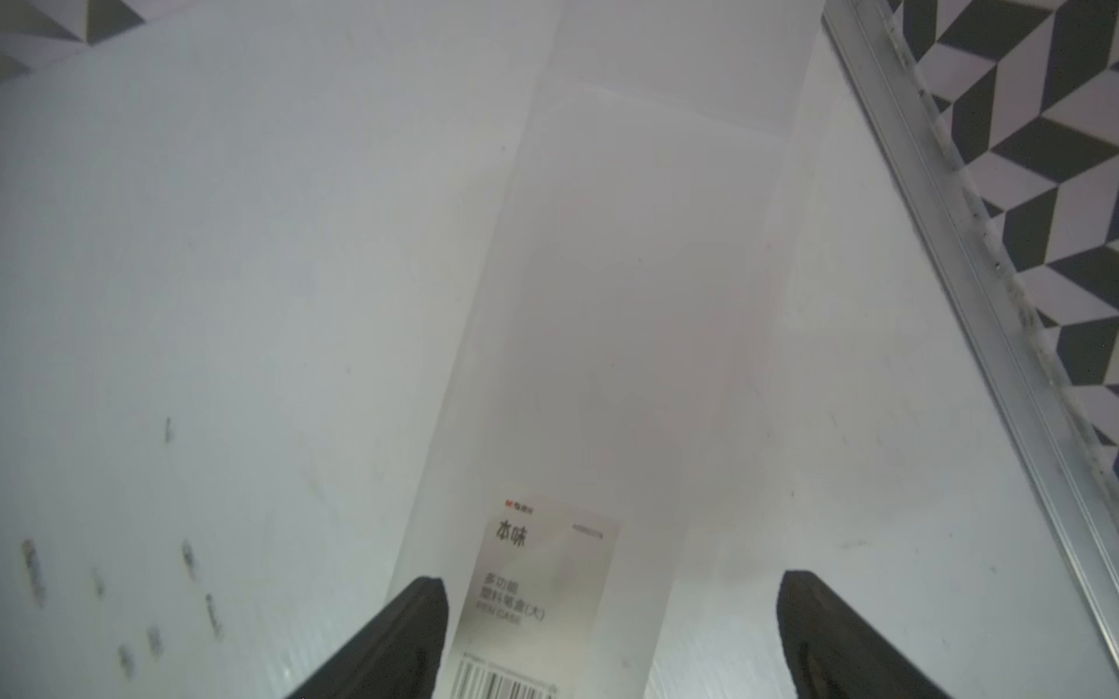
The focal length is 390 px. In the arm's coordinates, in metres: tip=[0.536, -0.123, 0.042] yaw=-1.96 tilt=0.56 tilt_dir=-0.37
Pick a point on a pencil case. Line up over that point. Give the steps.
Pencil case: pixel (637, 302)
Going straight down, the gripper lands at: (596, 545)
Gap right in the image ≈ 0.013 m
Gap up in the image ≈ 0.073 m
Image right, in the arm's axes = (cos(yaw), sin(yaw)) = (cos(-1.96), sin(-1.96)) = (-0.379, -0.925)
Image up, in the arm's axes = (-sin(yaw), cos(yaw)) = (0.925, -0.379)
Move = gap right · image right + gap up · image up = 0.013 · (-0.379, -0.925) + 0.073 · (0.925, -0.379) = (0.063, -0.040) m
Goal = tip + move = (0.536, -0.123) + (0.063, -0.040) = (0.599, -0.163) m
Length of the move = √(0.063² + (-0.040)²) = 0.075 m
Lined up before the move (within 0.02 m)? 0.075 ≥ 0.02, so no
